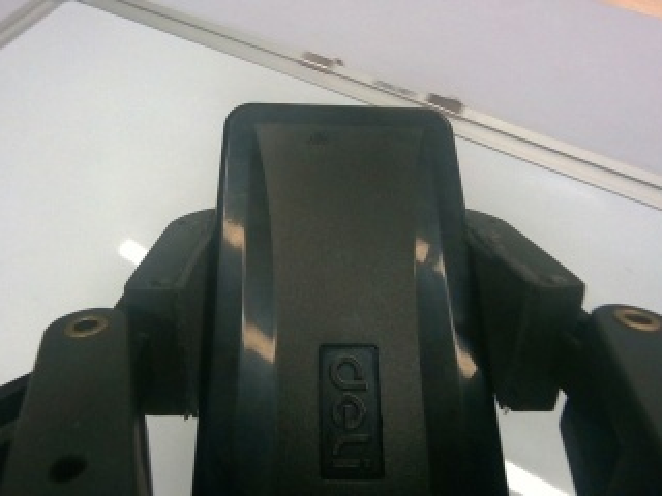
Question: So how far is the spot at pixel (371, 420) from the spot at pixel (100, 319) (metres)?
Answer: Approx. 0.044 metres.

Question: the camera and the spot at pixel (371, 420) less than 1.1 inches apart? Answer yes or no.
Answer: No.

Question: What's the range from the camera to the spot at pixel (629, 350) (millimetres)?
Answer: Approx. 63 millimetres.

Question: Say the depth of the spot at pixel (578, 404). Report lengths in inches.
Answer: Approx. 2.7 inches.

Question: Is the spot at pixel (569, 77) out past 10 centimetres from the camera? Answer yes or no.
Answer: Yes.

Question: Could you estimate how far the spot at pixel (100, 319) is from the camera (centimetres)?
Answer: Approx. 6.7 centimetres.

